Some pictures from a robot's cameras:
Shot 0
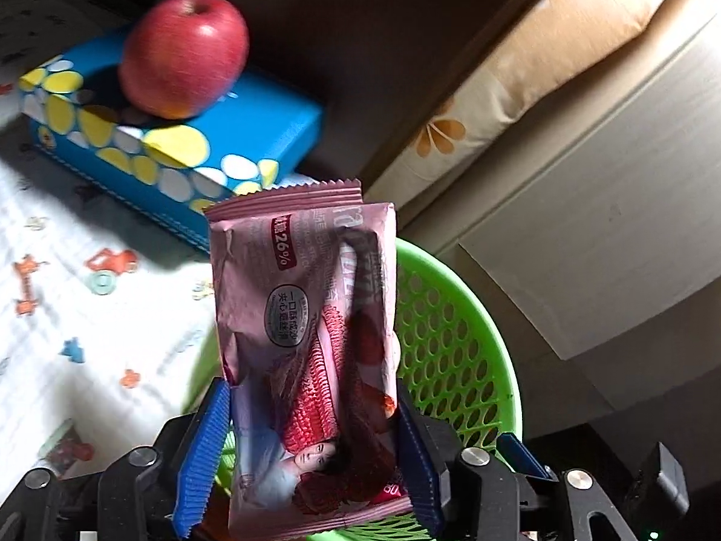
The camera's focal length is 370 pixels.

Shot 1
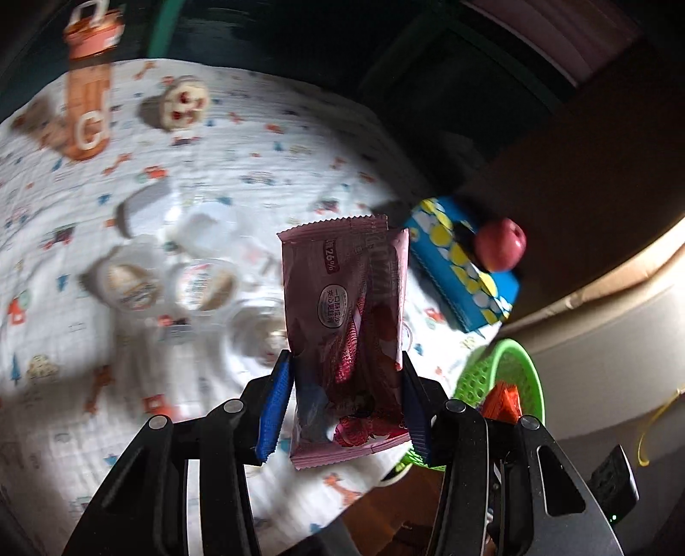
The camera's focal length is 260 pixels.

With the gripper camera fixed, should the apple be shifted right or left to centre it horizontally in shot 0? right
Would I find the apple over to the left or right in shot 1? right
